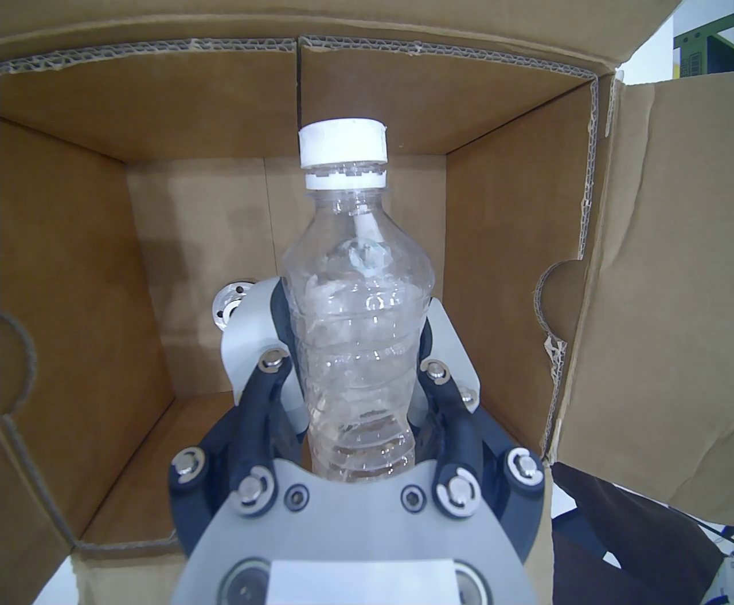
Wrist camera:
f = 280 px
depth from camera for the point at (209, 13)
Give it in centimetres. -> It's about 9.2 centimetres away.
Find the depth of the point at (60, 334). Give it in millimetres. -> 148 millimetres or so.
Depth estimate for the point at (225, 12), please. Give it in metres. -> It's roughly 0.092 metres from the lens.
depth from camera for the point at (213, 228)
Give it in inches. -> 9.8 inches from the camera.
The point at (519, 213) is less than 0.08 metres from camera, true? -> no
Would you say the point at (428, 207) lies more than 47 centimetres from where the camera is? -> no
